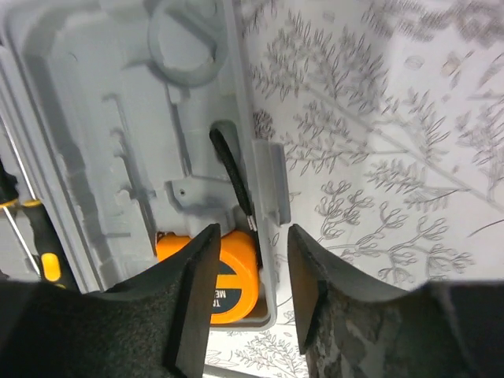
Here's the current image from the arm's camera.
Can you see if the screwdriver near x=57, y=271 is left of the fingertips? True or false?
true
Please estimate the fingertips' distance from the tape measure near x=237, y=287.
About 5.1 centimeters.
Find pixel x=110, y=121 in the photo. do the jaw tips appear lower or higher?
Lower.
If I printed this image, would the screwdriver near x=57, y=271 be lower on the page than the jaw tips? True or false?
True.
